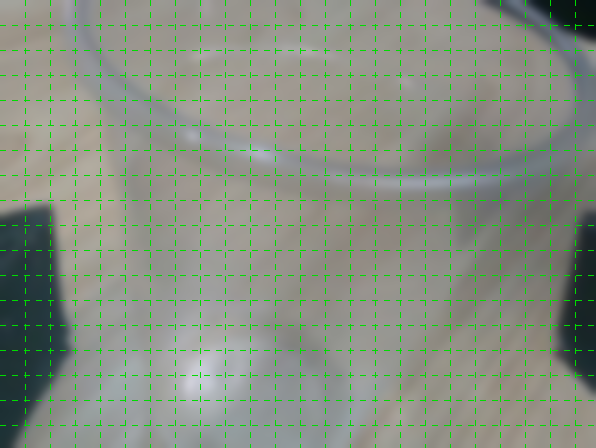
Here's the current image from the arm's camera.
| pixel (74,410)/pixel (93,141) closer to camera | pixel (74,410) |
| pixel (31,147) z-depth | 19.7 centimetres |
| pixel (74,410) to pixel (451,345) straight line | 9.8 centimetres |
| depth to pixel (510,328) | 17.6 centimetres |
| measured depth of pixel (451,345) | 16.8 centimetres |
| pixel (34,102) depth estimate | 21.6 centimetres |
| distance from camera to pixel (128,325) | 15.3 centimetres |
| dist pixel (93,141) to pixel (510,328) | 14.5 centimetres |
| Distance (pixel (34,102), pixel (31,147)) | 2.8 centimetres |
